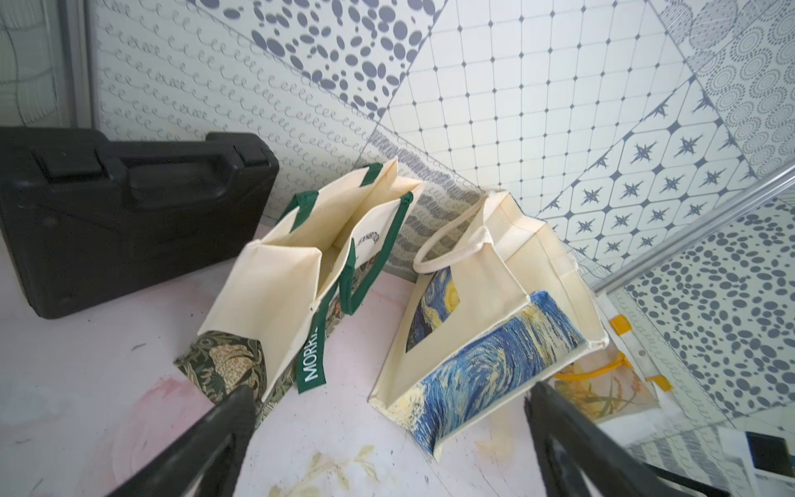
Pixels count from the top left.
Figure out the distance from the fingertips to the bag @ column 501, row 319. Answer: about 25.2 centimeters
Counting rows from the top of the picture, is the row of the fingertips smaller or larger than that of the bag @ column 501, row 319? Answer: larger
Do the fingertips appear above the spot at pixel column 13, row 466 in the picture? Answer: yes
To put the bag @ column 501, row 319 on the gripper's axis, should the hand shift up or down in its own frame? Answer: down
